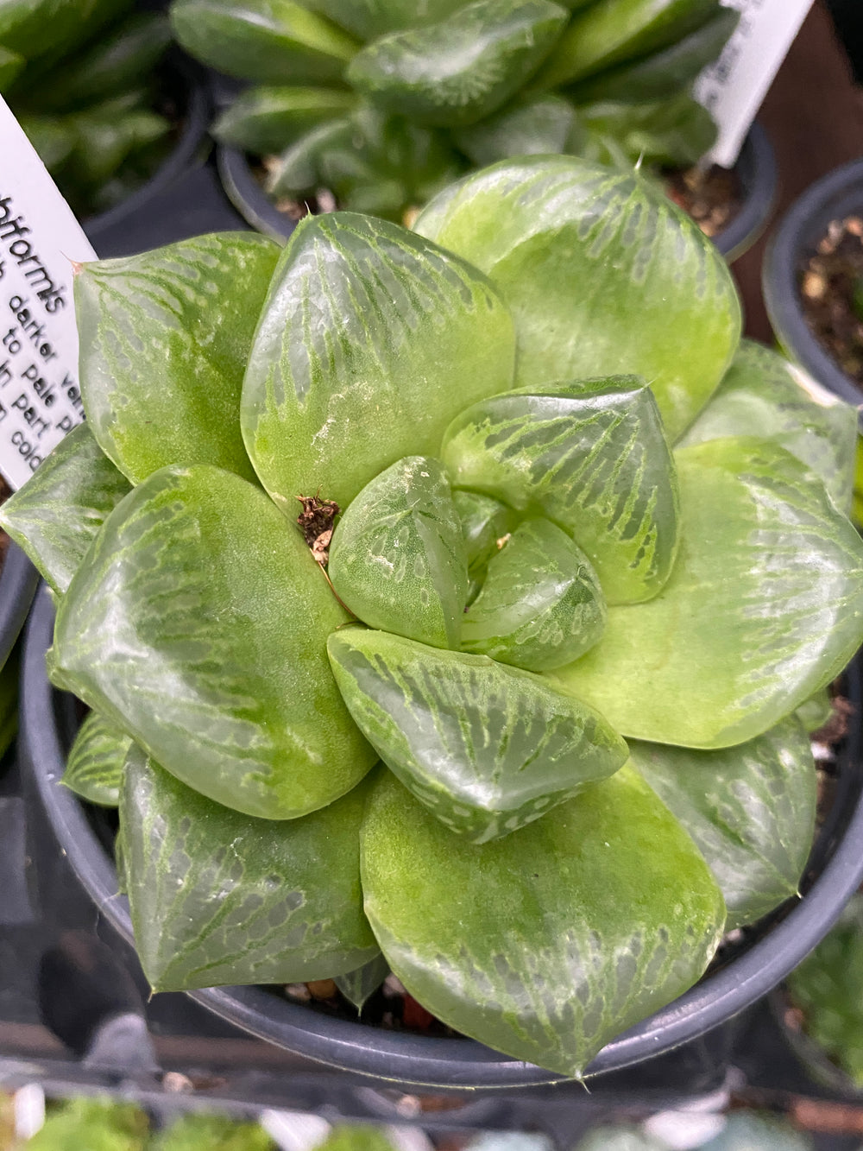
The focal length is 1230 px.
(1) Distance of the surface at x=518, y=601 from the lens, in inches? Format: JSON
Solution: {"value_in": 5.0}
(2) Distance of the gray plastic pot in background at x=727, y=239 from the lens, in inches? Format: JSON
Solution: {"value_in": 8.5}
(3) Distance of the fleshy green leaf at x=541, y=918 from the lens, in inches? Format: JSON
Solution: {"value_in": 4.9}
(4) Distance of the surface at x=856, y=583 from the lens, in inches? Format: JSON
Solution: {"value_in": 5.0}
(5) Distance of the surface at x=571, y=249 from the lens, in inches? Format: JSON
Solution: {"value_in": 5.3}
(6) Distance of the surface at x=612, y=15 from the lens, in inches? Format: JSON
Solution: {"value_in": 7.1}
